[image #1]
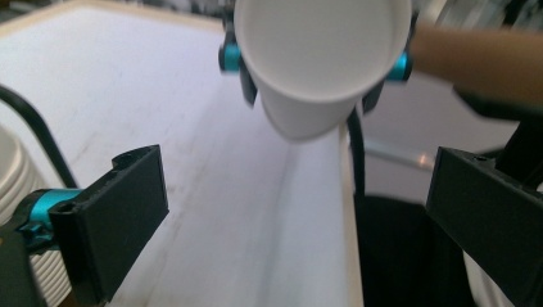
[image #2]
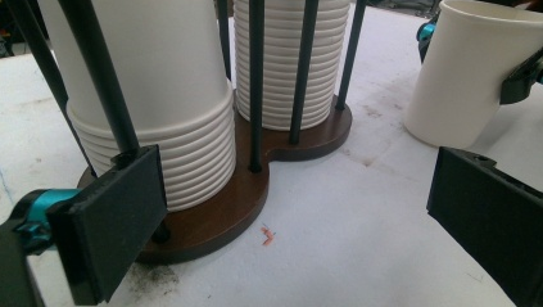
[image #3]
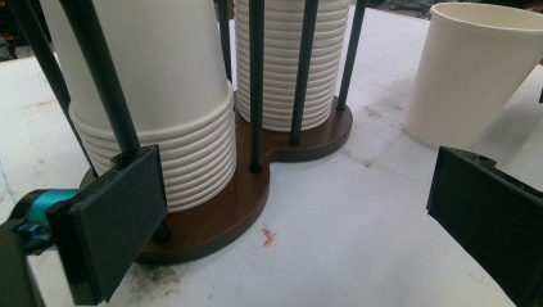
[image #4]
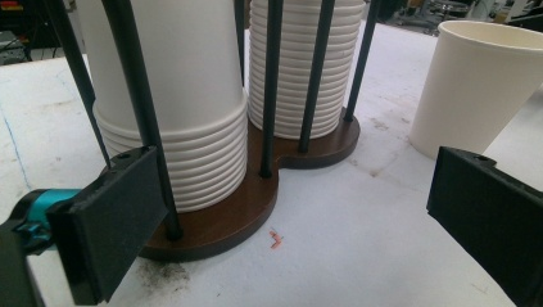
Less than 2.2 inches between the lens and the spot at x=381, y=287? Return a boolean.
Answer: false
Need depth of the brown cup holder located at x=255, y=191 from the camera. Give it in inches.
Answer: 6.4 inches
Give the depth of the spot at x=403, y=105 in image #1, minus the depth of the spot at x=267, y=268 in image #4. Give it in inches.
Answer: 57.3 inches
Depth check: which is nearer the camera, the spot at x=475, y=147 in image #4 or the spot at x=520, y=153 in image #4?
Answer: the spot at x=475, y=147 in image #4
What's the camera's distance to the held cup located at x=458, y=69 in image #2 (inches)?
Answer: 6.9 inches
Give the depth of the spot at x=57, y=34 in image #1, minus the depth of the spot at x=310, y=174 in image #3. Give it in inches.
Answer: 9.8 inches
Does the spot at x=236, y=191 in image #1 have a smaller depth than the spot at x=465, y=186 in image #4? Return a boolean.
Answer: false
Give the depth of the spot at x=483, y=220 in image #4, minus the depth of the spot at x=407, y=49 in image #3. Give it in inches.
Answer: -12.8 inches
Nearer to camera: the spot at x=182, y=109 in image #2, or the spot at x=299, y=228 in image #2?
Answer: the spot at x=182, y=109 in image #2
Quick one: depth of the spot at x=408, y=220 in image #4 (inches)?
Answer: 6.6 inches
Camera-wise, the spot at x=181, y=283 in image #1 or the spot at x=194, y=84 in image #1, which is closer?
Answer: the spot at x=181, y=283 in image #1
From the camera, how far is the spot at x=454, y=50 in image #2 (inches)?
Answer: 6.8 inches
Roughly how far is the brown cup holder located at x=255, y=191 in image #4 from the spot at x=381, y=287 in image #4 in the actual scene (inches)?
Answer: 3.2 inches
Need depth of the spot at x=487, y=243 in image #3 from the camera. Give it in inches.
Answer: 2.8 inches
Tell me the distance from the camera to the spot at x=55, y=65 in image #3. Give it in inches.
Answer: 4.8 inches
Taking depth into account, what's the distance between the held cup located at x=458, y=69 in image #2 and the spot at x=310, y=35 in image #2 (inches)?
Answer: 4.1 inches
